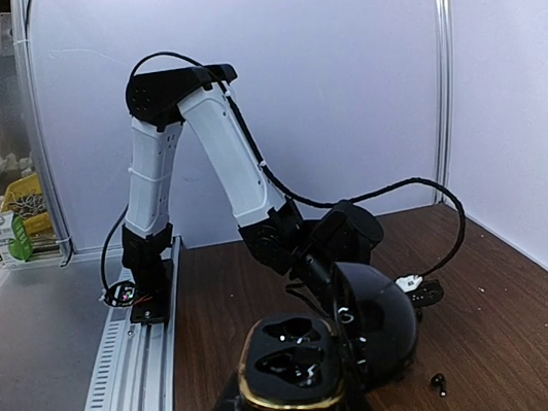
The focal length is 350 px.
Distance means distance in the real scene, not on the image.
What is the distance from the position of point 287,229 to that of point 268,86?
431 mm

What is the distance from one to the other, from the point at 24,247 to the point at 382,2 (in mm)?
1095

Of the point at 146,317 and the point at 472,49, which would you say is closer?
the point at 146,317

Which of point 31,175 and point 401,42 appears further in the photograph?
point 31,175

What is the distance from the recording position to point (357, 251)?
396 millimetres

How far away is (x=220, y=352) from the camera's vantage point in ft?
1.56

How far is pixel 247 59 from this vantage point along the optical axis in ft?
2.33

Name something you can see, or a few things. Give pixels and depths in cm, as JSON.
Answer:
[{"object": "black charging case", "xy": [294, 375], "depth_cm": 6.7}]

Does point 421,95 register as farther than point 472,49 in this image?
Yes

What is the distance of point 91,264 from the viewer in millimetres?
731

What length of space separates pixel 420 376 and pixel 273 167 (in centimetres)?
55.8

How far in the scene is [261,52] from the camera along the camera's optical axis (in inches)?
27.92

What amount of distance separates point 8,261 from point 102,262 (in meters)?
0.33

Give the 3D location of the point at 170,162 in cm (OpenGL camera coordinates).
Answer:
(-15.3, 6.4, -49.9)

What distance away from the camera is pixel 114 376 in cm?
43.0

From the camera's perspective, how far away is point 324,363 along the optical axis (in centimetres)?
6.9

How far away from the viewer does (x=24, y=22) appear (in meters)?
0.56

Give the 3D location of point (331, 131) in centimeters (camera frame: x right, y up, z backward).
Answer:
(13.5, 17.6, -80.9)
